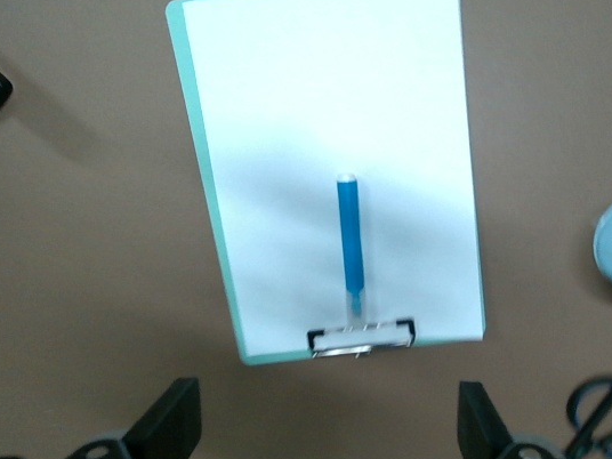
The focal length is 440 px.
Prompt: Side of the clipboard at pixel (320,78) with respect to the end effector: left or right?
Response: The clipboard? left.

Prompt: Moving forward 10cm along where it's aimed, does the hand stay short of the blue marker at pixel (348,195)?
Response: Yes

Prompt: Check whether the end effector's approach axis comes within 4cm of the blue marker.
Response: No

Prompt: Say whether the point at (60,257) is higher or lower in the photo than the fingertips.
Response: The point at (60,257) is higher in the photo.

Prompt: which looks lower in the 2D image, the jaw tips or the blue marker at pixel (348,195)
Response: In the 2D image, the jaw tips appear lower than the blue marker at pixel (348,195).

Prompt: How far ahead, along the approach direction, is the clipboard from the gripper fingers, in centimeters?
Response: The clipboard is 20.3cm ahead.

